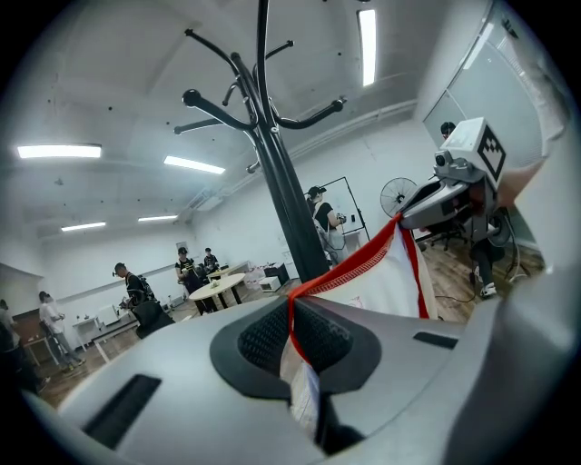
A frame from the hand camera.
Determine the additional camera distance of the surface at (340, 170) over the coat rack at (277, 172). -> 2.67 m
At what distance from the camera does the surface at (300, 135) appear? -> 2.95 m
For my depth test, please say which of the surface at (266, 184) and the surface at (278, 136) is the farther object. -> the surface at (266, 184)
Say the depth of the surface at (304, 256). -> 0.20 m
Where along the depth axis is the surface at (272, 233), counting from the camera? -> 3.63 m
